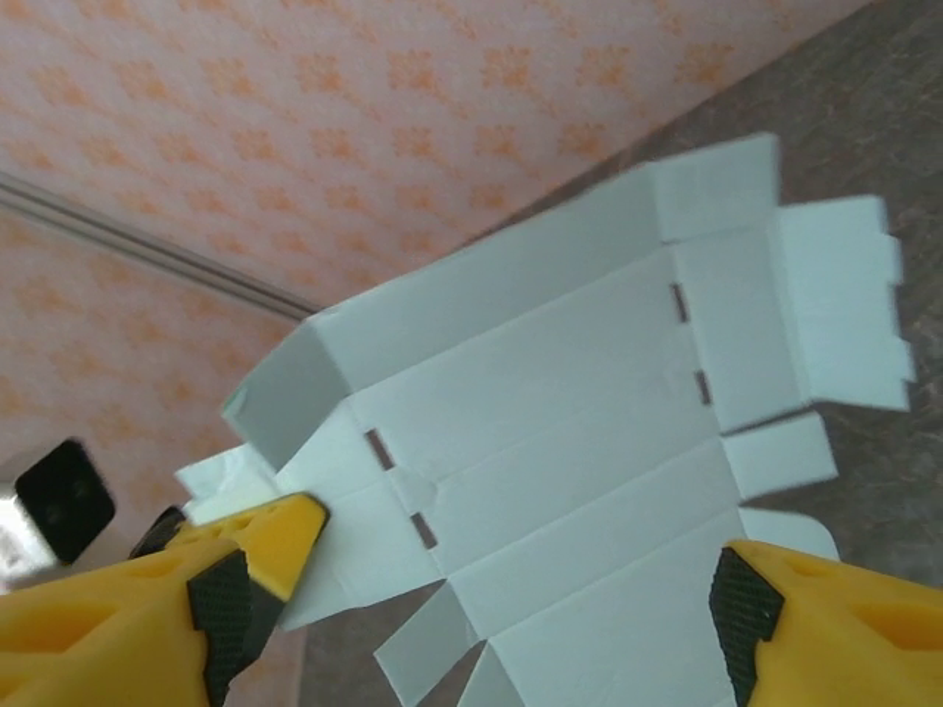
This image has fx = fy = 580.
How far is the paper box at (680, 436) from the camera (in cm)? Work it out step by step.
Real size ≈ 28.3 cm
Endpoints: (285, 618), (898, 337)
Size in the image = sqrt((898 - 285)^2 + (618 - 337)^2) = 674 px
Distance from the camera = focal length * real size / size in the image = 580 * 28.3 / 674 = 24.4 cm
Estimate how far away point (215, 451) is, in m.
0.836
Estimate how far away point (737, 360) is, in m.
0.251
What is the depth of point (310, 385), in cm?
21.4
